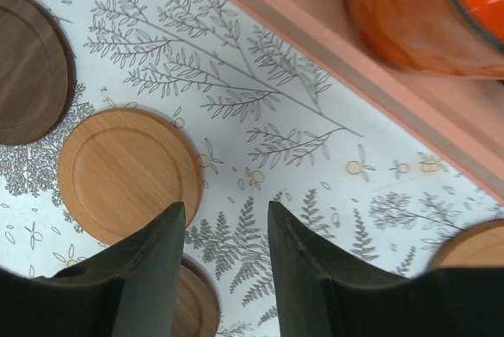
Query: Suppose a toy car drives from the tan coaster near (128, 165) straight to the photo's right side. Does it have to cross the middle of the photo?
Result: yes
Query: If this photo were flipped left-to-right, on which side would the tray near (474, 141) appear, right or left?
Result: left
